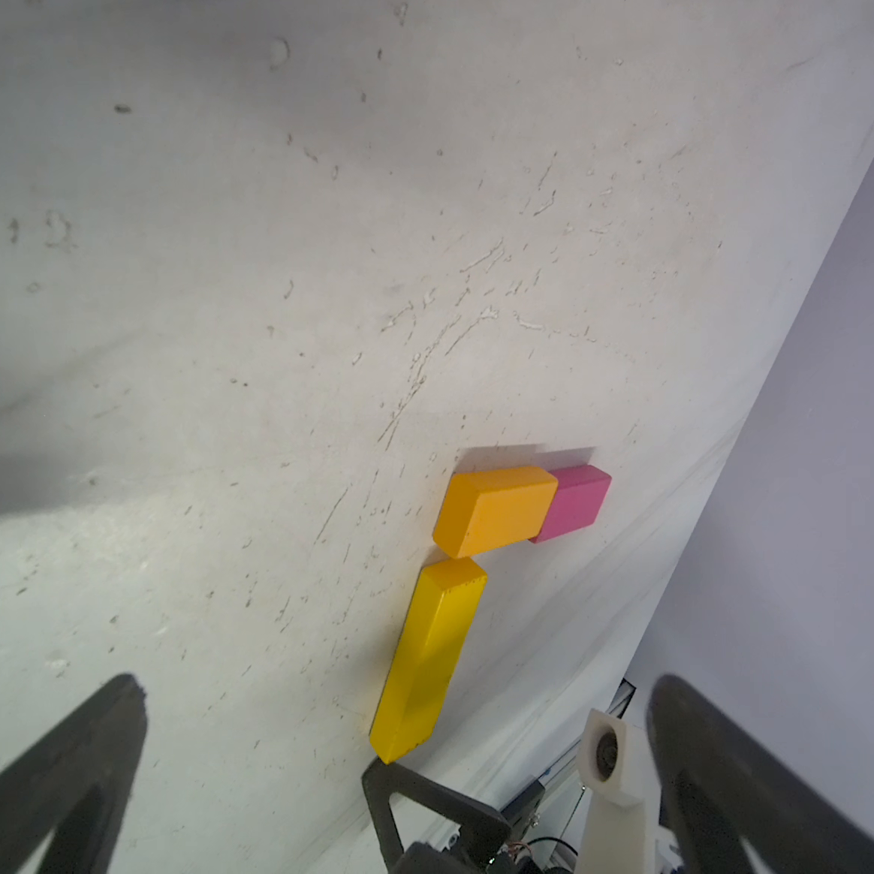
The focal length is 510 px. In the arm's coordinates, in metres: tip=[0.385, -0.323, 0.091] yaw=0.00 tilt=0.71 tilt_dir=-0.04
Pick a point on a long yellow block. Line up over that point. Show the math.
Long yellow block: at (430, 661)
Spot straight below the gripper: (241, 516)
Gap right in the picture: about 0.065 m
Gap up in the picture: about -0.100 m
Picture right, in the arm's axes = (cos(yaw), sin(yaw)) = (cos(0.00), sin(0.00)) = (1.000, 0.000)
Picture up, in the arm's axes = (-sin(yaw), cos(yaw)) = (0.000, 1.000)
Move = gap right * picture right + gap up * picture up = 0.065 * (1.000, 0.000) + (-0.100) * (0.000, 1.000) = (0.065, -0.100) m
Goal = tip + move = (0.385, -0.323) + (0.065, -0.100) = (0.450, -0.423) m
Distance to move = sqrt(0.065^2 + (-0.100)^2) = 0.119 m
Lined up already (within 0.02 m)? 0.119 >= 0.02, so no
